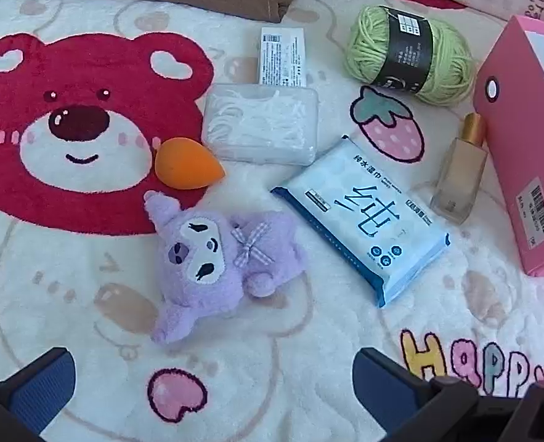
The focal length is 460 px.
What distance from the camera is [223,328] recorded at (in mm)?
304

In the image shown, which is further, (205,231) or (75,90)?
(75,90)

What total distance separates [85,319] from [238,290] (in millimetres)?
108

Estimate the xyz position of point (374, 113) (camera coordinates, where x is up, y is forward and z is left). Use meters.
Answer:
(0.097, 0.404, -0.094)

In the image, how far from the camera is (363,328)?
12.60 inches

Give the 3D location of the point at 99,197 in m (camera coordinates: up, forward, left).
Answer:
(0.019, 0.337, 0.132)

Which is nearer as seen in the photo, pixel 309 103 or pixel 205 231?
pixel 205 231

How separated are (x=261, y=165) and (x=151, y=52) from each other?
0.510ft

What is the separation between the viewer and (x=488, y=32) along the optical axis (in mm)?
470

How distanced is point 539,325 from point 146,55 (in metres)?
0.422

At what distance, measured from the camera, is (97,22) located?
1.332 feet

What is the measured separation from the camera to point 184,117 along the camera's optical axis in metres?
0.377

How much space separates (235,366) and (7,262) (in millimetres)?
185

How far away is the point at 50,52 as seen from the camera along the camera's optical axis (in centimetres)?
38.8

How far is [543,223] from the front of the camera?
32.7cm

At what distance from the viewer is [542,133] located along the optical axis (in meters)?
0.320

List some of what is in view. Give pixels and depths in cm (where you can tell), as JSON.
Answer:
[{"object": "foundation bottle", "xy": [459, 168], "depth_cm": 36.4}, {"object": "empty pink box", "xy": [531, 173], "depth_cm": 33.9}, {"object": "clear floss-pick case", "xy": [262, 124]}, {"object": "small white packet", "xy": [283, 55], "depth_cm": 39.5}, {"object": "orange sponge", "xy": [186, 164], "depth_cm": 33.6}, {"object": "blue wipes pack", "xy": [361, 217], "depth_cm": 34.0}]

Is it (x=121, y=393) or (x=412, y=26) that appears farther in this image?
(x=412, y=26)
